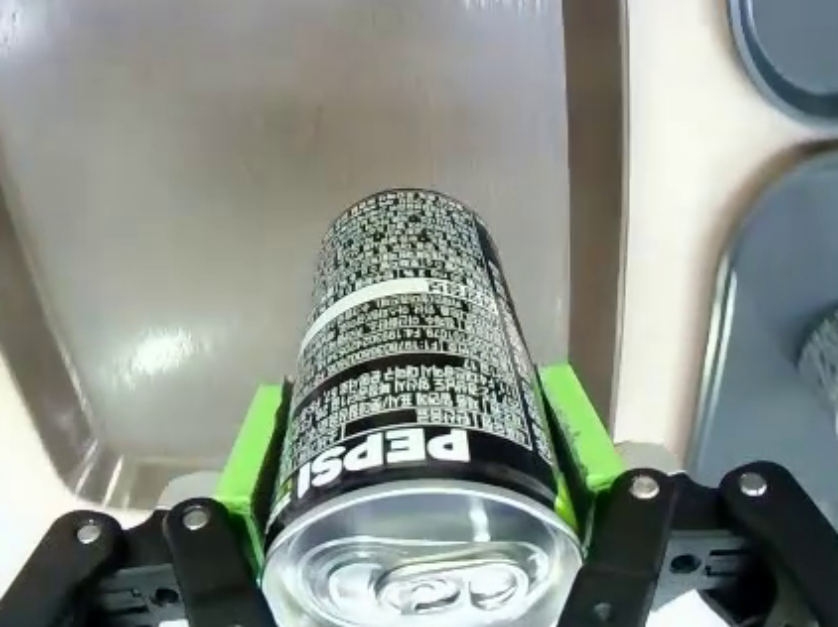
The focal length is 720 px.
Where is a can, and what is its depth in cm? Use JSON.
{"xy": [414, 526], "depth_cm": 9.3}
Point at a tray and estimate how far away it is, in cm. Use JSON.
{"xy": [344, 14], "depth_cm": 26.4}
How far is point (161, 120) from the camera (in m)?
0.285
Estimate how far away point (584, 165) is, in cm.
28.5
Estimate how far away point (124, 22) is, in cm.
26.7
